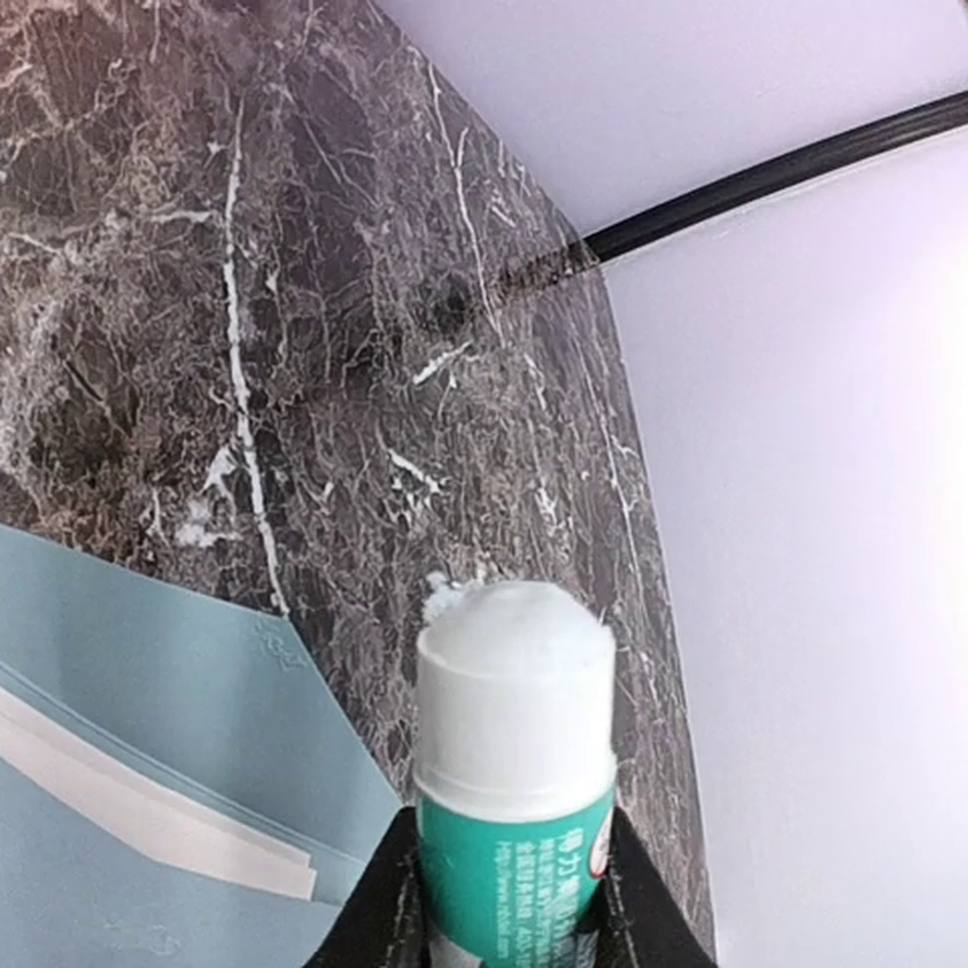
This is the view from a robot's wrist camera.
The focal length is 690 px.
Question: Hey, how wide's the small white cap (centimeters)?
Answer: 2.1 centimeters.

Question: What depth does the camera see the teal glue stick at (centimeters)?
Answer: 6.6 centimeters.

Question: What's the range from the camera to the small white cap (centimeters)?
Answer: 6.7 centimeters.

